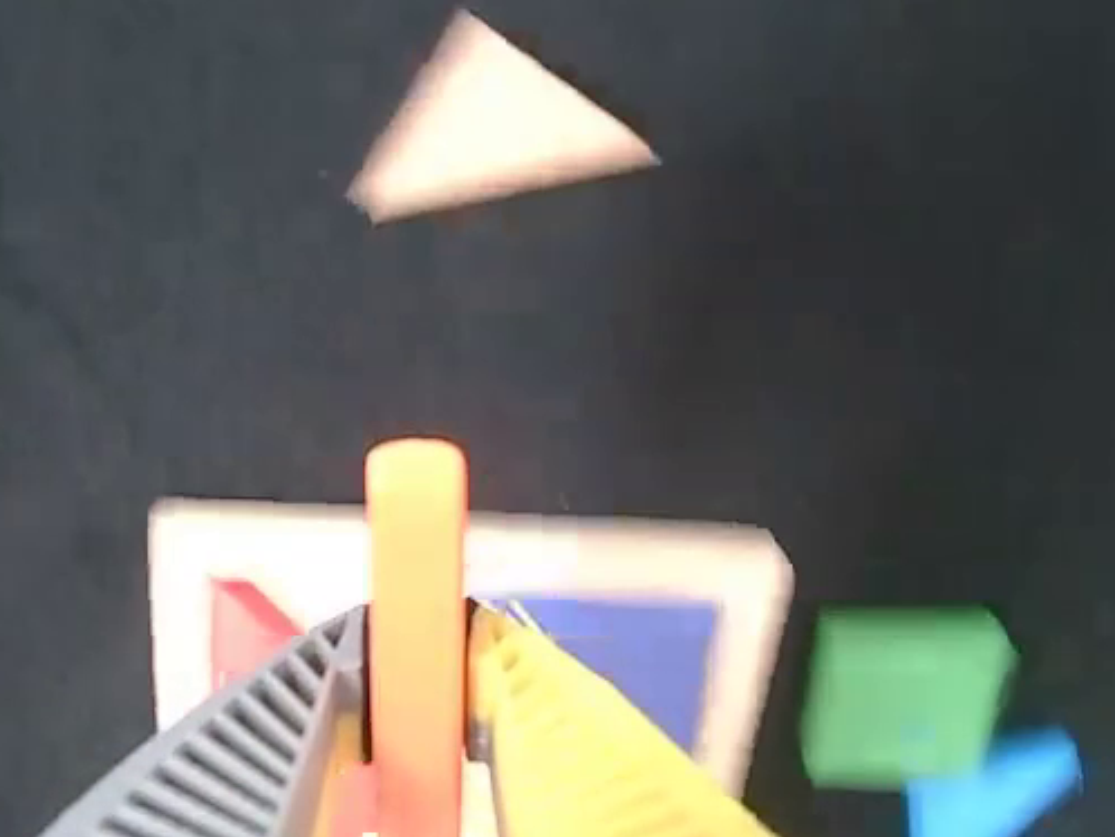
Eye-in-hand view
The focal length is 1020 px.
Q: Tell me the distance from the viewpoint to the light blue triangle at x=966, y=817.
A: 22 centimeters
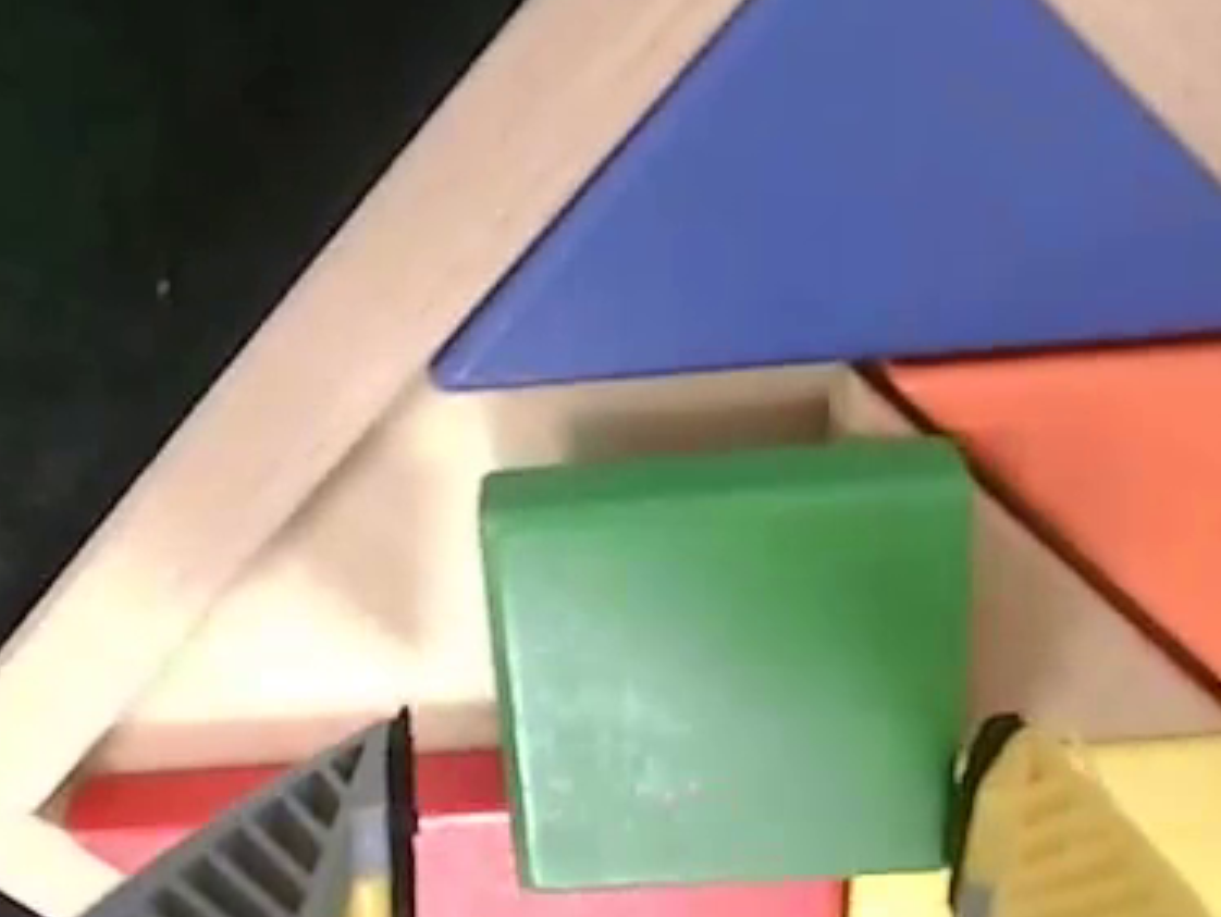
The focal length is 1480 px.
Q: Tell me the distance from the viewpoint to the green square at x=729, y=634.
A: 12 centimeters
